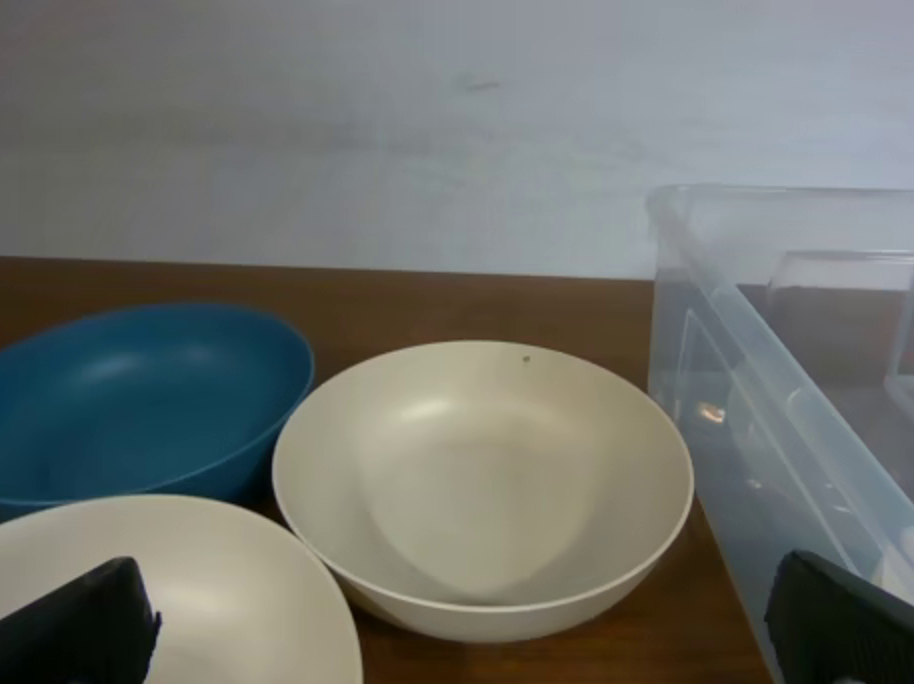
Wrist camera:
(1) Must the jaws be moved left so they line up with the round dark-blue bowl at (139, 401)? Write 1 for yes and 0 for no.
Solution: 1
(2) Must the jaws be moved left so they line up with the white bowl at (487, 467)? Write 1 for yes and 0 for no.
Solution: 0
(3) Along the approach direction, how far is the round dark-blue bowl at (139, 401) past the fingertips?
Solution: 30.3 cm
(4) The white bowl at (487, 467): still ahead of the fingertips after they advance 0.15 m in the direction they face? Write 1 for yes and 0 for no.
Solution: 1
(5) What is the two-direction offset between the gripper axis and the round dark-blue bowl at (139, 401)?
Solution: left: 21.9 cm, then down: 14.1 cm
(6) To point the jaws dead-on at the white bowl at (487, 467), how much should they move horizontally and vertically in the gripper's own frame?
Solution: right: 1.1 cm, then down: 15.0 cm
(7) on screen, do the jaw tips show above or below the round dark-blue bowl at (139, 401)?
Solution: below
